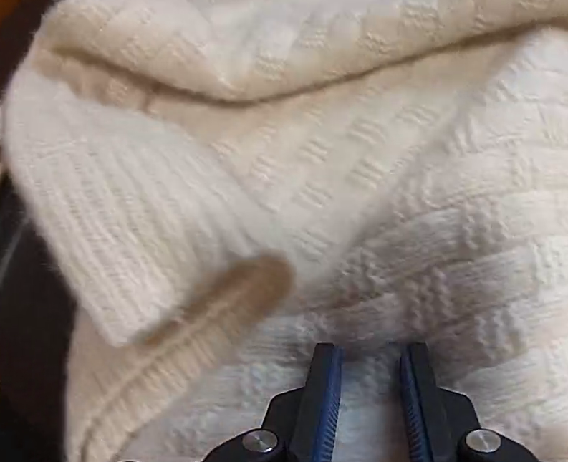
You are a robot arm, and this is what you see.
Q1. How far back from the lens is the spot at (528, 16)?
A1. 0.17 meters

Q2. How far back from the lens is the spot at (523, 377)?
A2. 0.11 meters

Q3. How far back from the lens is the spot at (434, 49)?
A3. 0.20 meters

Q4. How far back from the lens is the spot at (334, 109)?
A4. 0.20 meters

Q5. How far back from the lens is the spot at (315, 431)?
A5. 0.09 meters

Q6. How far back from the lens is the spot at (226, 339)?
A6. 0.15 meters

